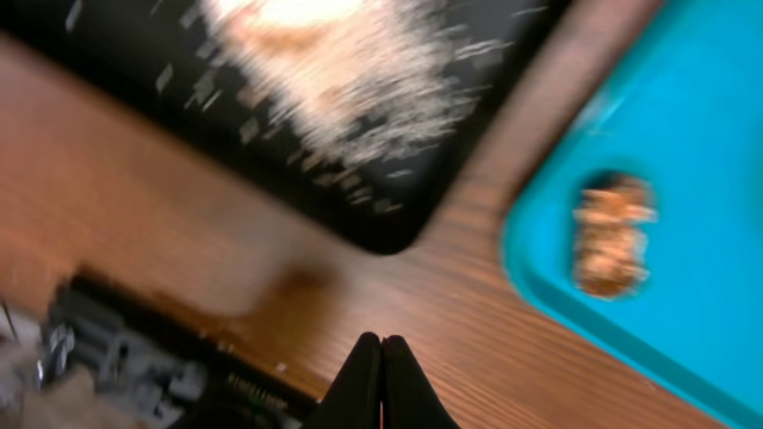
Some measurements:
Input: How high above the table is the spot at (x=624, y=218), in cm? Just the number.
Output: 1.7
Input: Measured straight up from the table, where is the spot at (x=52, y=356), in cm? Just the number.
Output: 1.7
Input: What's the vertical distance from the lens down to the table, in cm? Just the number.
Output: 22.0
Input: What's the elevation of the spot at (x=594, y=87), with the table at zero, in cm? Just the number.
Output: 0.0
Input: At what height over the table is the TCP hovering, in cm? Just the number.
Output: 14.2
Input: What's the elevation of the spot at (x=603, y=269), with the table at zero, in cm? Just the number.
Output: 2.5
